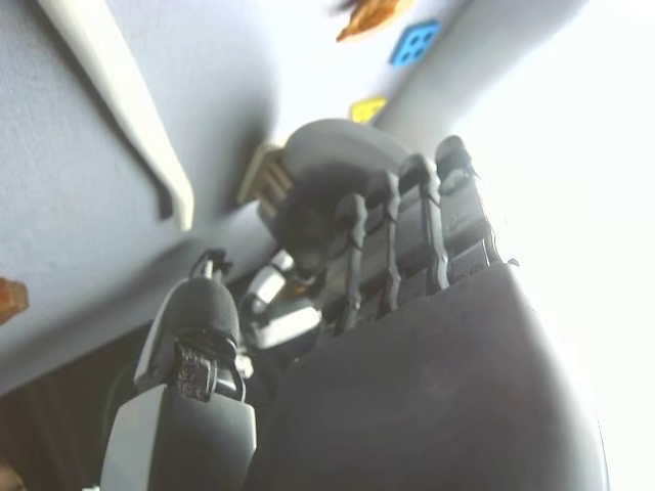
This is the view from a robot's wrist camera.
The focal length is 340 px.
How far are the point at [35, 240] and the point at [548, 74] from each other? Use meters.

About 0.528 m

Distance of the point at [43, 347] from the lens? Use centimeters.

About 49.2 cm

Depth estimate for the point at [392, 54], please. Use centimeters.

About 36.1 cm

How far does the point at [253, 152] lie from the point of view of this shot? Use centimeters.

About 37.0 cm

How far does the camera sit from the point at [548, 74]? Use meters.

About 0.365 m

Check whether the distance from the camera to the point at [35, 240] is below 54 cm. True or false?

True

